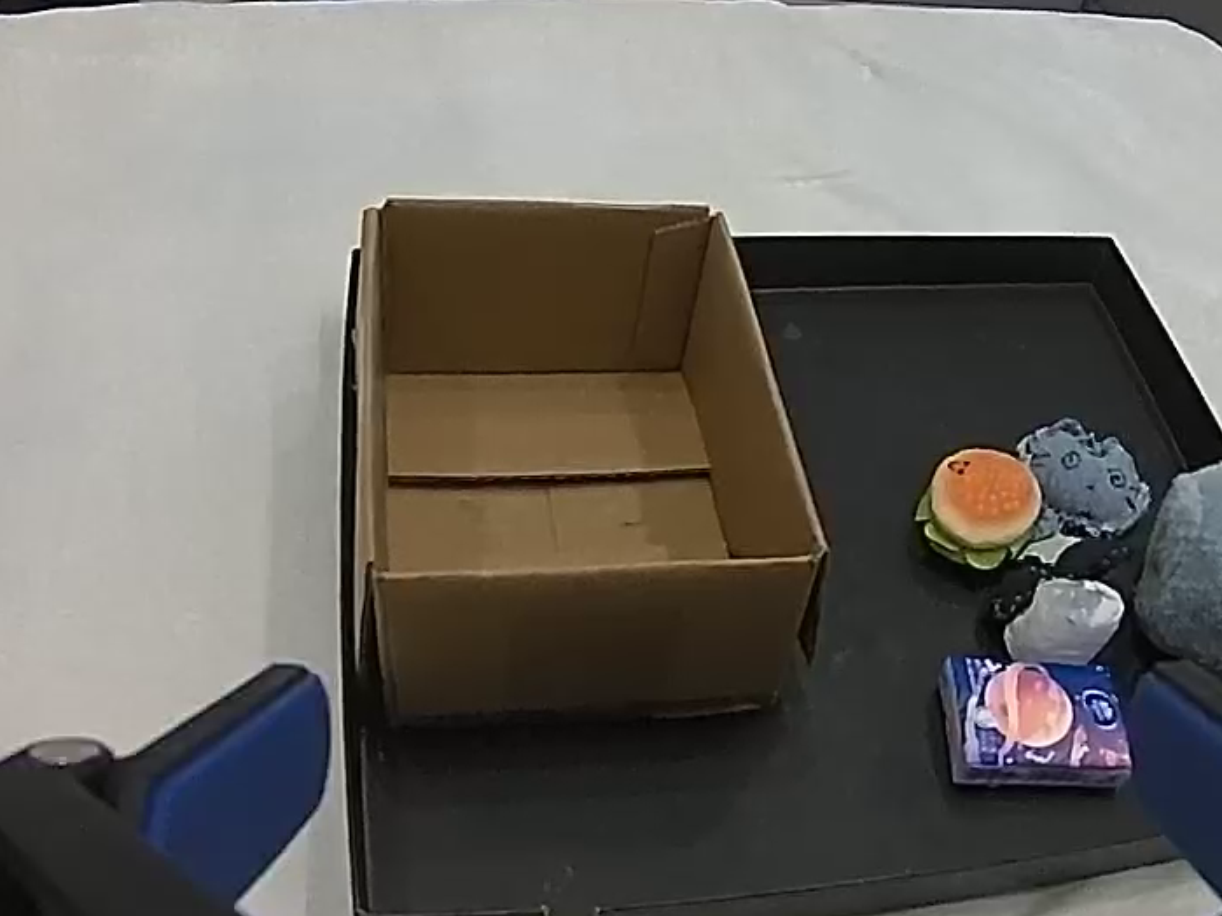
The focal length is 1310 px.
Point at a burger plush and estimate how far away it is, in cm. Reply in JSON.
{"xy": [979, 509], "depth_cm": 53.0}
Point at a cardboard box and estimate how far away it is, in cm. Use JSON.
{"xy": [581, 493], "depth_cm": 53.2}
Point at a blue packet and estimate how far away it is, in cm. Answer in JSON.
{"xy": [1018, 721], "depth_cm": 46.3}
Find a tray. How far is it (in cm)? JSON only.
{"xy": [534, 832], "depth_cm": 42.4}
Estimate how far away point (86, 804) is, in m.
0.080
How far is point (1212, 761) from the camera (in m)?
0.111
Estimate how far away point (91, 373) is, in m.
0.556
